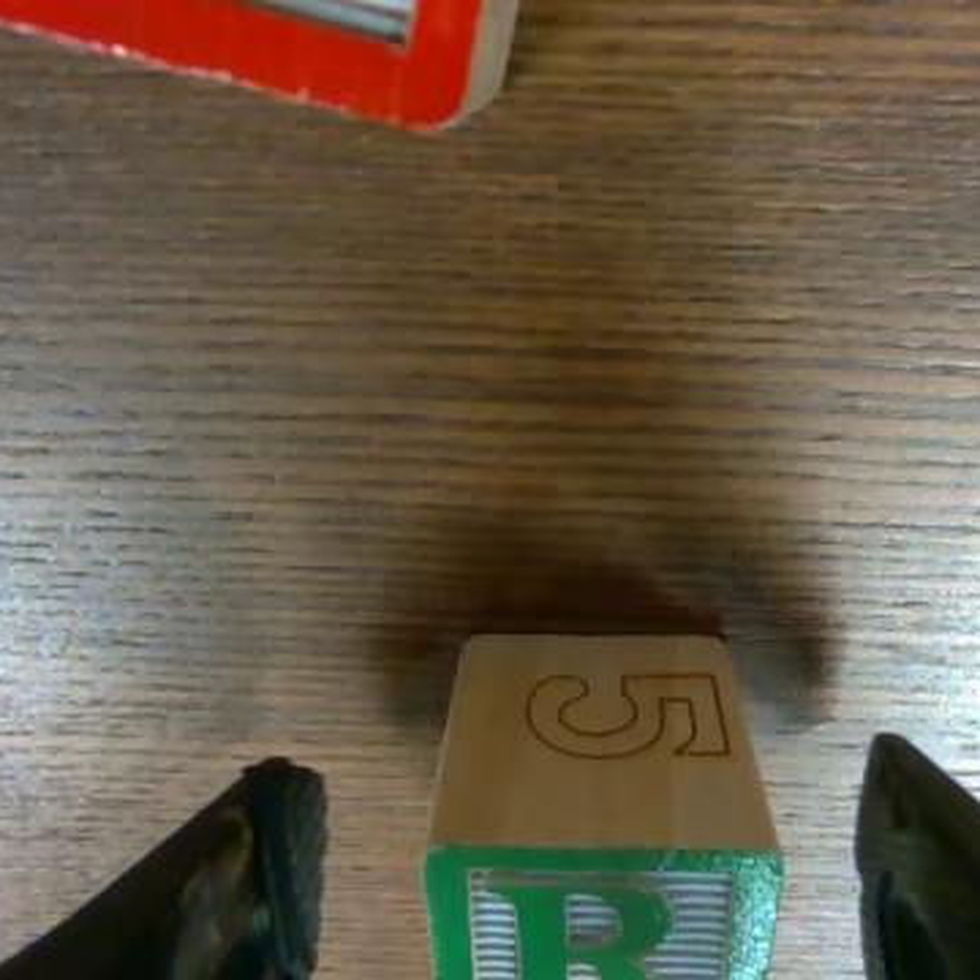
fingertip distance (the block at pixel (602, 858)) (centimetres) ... 2.2
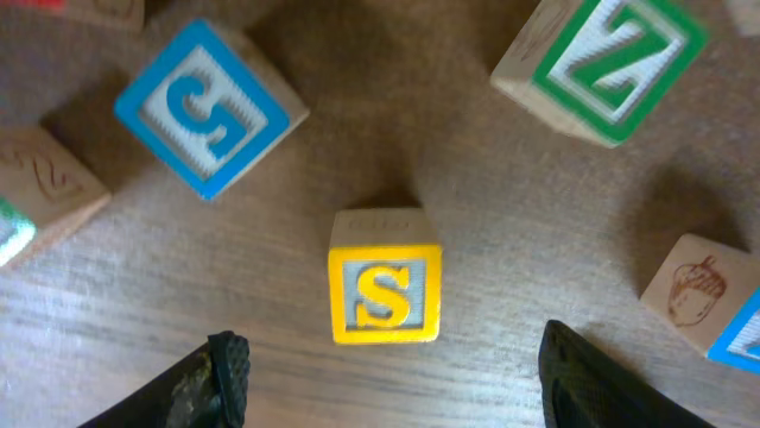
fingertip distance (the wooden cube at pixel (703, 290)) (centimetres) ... 10.6
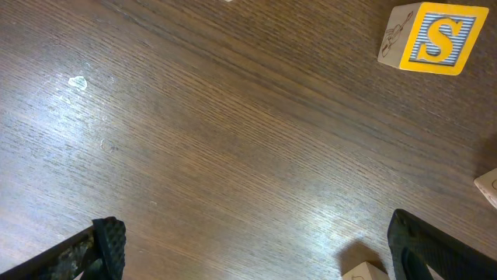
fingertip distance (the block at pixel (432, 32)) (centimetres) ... 12.3
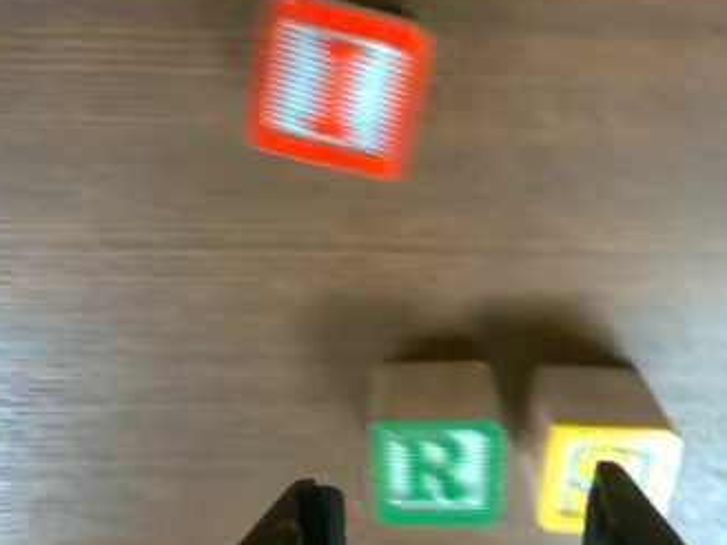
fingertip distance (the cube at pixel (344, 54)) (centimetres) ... 8.7
